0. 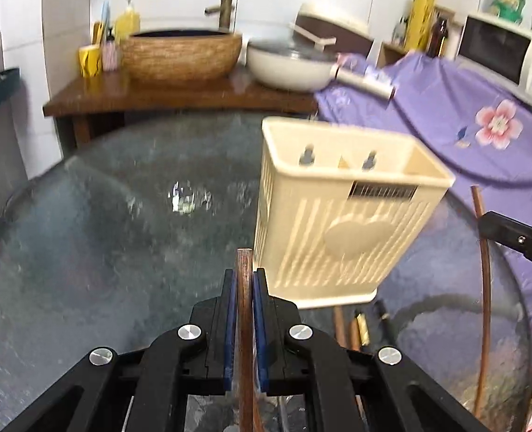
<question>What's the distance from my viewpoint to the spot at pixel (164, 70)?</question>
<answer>About 65.8 centimeters from the camera.</answer>
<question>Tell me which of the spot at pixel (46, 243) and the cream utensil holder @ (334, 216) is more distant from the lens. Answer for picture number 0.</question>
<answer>The farther one is the spot at pixel (46, 243).</answer>
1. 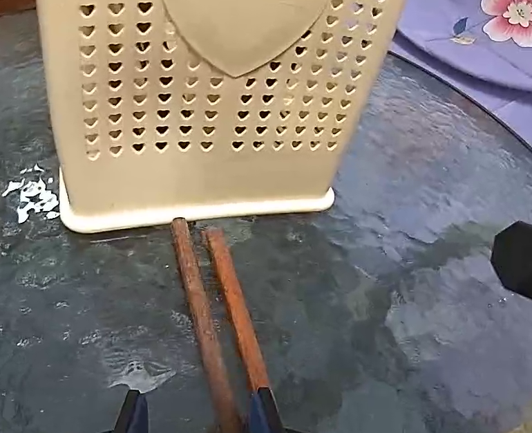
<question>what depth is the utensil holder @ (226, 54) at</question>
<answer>Close to 13.8 centimeters.</answer>
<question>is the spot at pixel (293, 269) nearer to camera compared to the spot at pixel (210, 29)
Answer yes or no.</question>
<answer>No.</answer>
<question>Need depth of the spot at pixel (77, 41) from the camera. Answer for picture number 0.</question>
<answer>Looks like 70.5 centimeters.</answer>
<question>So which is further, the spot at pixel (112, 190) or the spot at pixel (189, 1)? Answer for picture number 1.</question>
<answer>I'd go with the spot at pixel (112, 190).</answer>
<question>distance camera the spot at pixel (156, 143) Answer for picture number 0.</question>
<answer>I'd say 46.7 centimeters.</answer>
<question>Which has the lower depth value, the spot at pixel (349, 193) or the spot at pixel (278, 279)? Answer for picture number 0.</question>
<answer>the spot at pixel (349, 193)</answer>
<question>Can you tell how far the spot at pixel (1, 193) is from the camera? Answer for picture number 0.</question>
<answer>58.8 centimeters, roughly.</answer>
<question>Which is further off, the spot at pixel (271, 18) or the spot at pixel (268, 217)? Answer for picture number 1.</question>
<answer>That would be the spot at pixel (268, 217).</answer>
